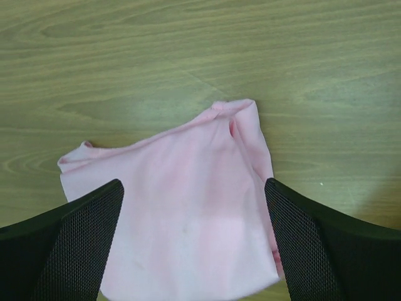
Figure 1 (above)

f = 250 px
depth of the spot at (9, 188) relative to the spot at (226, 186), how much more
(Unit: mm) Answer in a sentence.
It's 114mm farther away.
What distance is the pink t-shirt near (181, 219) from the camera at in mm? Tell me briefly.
274mm or so.
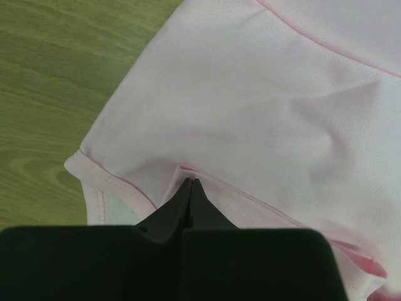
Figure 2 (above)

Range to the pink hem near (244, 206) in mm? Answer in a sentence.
I'd say 158mm.
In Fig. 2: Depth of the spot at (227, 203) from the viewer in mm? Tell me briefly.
Close to 158mm.
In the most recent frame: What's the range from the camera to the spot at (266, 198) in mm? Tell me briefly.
Roughly 155mm from the viewpoint.
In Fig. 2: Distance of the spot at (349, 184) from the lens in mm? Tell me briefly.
Maybe 147mm.
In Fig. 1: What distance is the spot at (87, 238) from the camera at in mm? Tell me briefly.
Maybe 104mm.
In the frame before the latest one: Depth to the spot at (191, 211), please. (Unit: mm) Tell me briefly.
About 268mm from the camera.
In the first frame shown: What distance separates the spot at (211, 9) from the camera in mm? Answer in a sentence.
The spot at (211, 9) sits about 251mm away.
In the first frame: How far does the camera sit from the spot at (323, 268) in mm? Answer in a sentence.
That's 78mm.
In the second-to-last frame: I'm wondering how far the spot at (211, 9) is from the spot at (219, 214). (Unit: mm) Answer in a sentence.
My estimate is 211mm.
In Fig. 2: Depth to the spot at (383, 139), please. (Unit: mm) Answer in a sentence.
Its depth is about 144mm.
